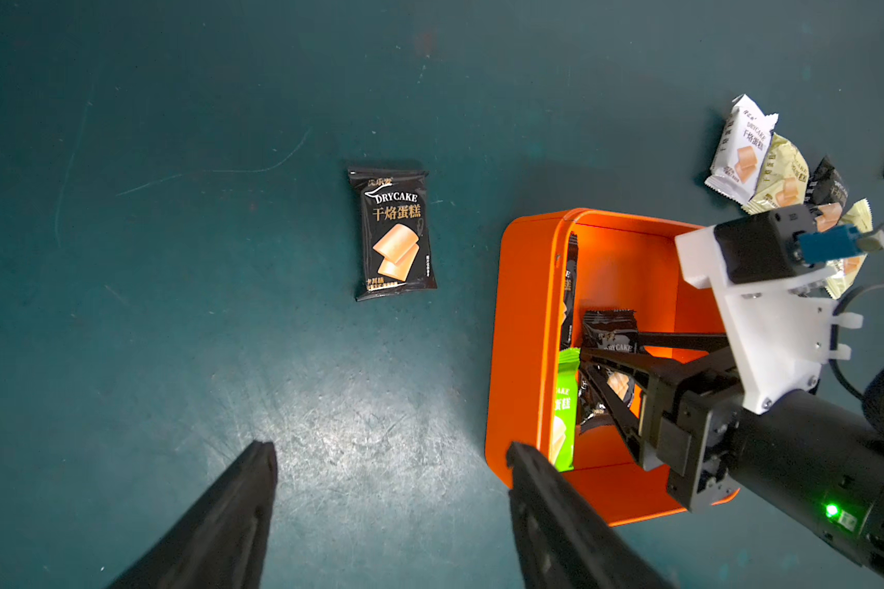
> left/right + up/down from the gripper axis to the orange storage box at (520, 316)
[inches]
right: 3.2 inches, down: 1.5 inches
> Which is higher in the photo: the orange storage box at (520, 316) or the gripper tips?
the orange storage box at (520, 316)
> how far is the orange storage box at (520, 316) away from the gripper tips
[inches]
6.1 inches
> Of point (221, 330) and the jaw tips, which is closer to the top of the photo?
point (221, 330)
